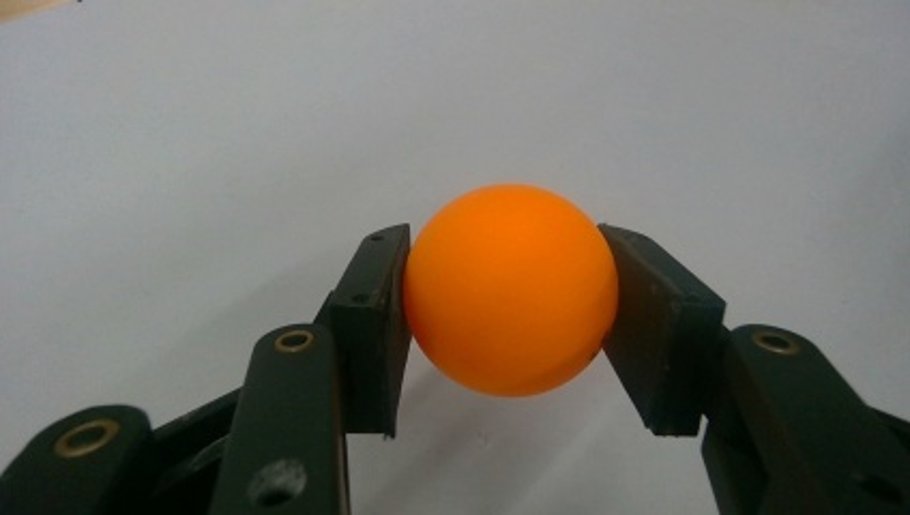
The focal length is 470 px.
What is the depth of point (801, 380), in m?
0.063
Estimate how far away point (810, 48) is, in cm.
24.1
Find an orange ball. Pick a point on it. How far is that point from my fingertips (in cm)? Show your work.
Where the fingertips would meet: at (496, 266), depth: about 11.2 cm
Orange ball: at (509, 269), depth: about 8.2 cm
Forward = object depth - fingertip depth = 8.2 - 11.2 = -3.0 cm
Right of the fingertips: about 0.0 cm
Down from the fingertips: about 0.0 cm
Total distance = sqrt(forward^2 + right^2 + down^2) = sqrt((-3.0)^2 + 0.0^2 + 0.0^2) = 3.0 cm
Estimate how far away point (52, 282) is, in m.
0.140
